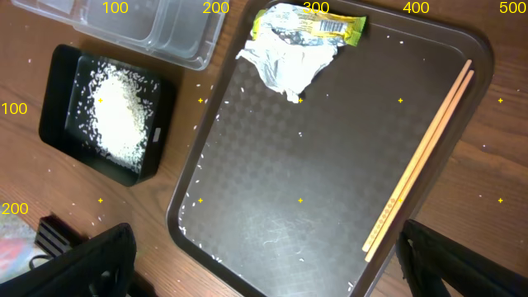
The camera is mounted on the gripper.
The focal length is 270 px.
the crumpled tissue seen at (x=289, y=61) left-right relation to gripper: right
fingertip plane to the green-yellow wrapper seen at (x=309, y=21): 27.5 centimeters
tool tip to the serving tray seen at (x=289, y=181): 26.8 centimeters
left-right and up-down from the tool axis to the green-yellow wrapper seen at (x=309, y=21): 5.5 centimeters to the right; 7.6 centimeters up
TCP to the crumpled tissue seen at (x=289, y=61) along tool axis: 27.7 centimeters
